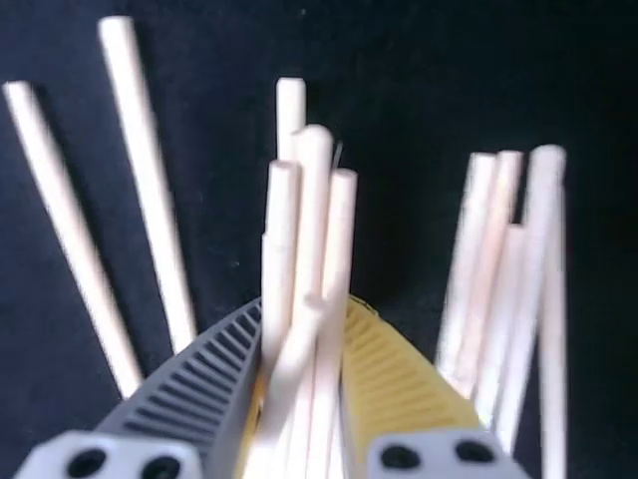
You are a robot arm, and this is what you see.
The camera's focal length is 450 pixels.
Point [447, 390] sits 0.094m from the camera.
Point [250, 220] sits 0.128m from the camera.
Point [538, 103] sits 0.113m from the camera.
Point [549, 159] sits 0.118m from the camera.
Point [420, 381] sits 0.097m from the camera.
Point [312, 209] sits 0.095m from the camera.
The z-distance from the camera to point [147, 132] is 0.117m.
